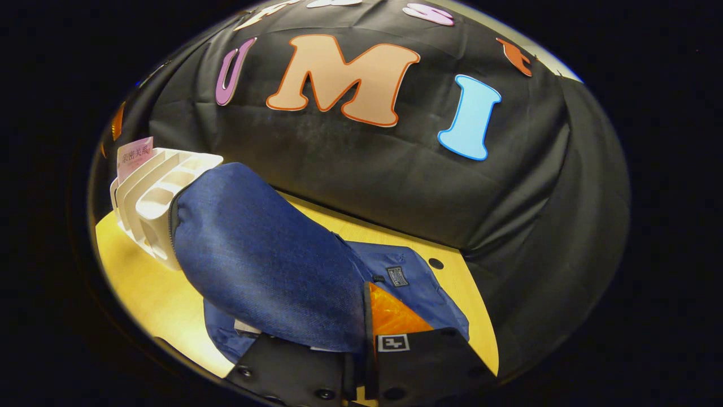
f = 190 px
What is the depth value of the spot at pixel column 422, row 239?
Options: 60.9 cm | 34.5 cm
60.9 cm
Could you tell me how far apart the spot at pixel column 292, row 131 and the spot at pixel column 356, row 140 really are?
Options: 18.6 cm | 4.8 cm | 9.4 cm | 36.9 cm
18.6 cm
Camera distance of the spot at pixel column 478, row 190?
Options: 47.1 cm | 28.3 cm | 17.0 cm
47.1 cm
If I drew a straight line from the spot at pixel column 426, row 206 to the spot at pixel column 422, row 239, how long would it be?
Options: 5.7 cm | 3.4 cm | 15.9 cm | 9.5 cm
15.9 cm
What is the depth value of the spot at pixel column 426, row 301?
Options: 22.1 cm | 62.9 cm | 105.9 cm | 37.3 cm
22.1 cm
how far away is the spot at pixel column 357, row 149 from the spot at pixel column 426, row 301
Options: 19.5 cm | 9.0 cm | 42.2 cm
42.2 cm
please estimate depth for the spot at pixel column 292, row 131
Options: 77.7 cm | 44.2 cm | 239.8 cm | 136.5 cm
44.2 cm
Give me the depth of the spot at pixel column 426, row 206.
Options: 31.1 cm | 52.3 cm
52.3 cm
